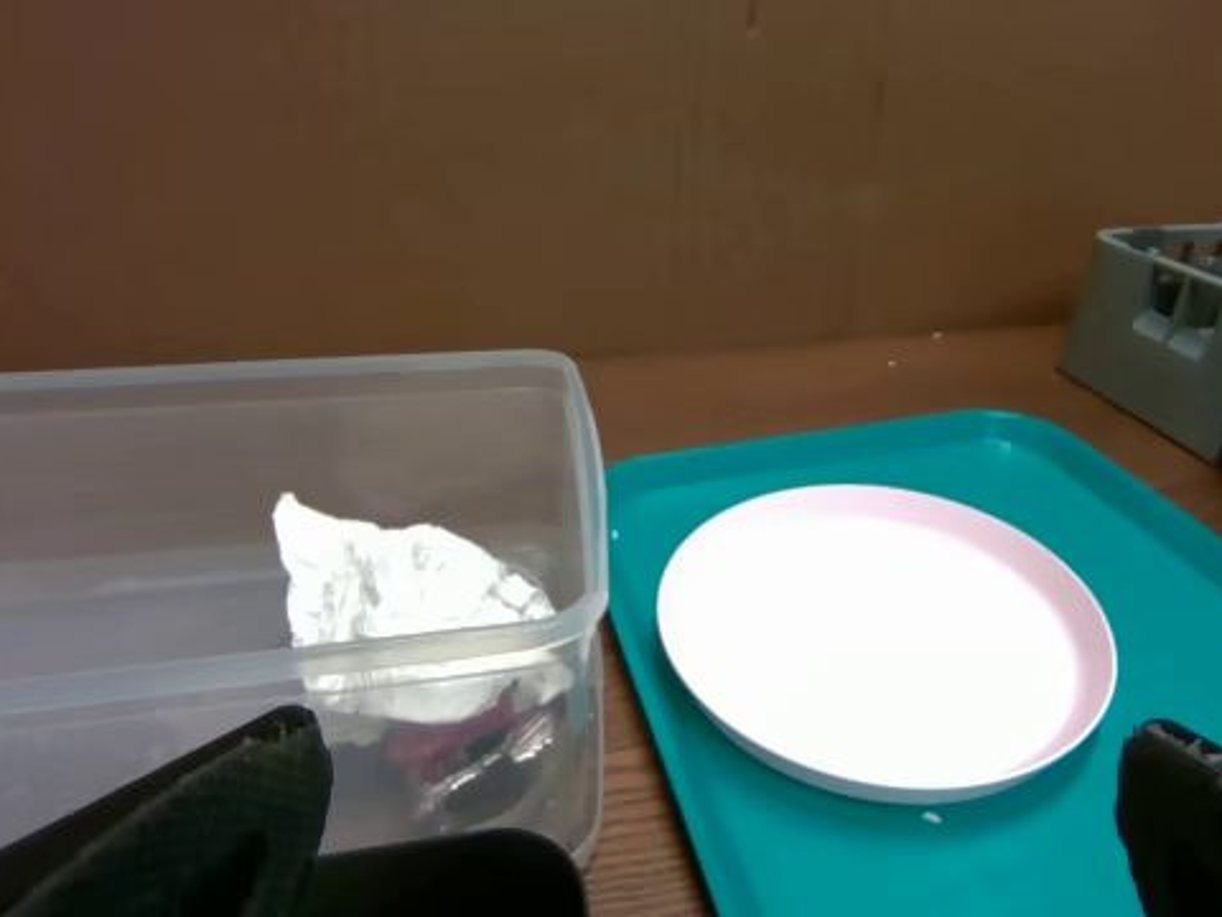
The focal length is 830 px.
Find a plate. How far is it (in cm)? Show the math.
Pixel: (887, 638)
Opposite edges: (659, 587), (1109, 700)
Apparent size = √((1109 − 659)² + (700 − 587)²) = 464 px
Physical size ≈ 18.2 cm
Distance = focal length × physical size ÷ apparent size = 830 × 18.2 ÷ 464 = 32.6 cm
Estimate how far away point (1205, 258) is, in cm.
63.0
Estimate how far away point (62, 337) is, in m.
0.519
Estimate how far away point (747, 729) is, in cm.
29.3
